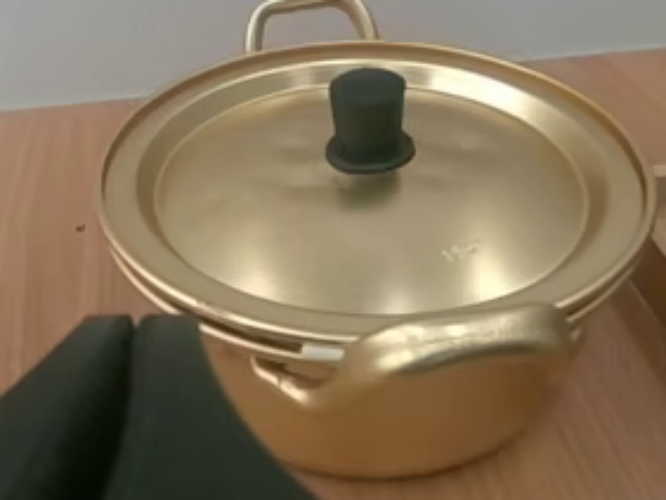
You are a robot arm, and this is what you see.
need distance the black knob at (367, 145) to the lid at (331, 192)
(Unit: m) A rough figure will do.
0.02 metres.
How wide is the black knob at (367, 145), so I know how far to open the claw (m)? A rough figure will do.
0.02 metres.
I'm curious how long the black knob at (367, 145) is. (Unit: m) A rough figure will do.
0.03 metres.
